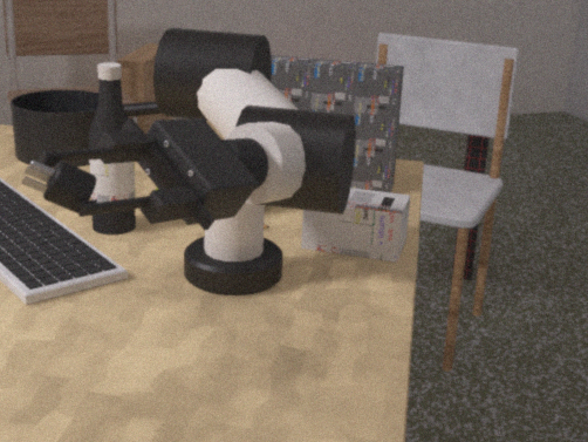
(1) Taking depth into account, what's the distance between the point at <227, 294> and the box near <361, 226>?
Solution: 218 mm.
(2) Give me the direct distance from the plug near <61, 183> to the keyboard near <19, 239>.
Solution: 590 mm.
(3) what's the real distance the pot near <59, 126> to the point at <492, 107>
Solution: 1514 mm.
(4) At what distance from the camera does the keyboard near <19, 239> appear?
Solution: 1163 mm.
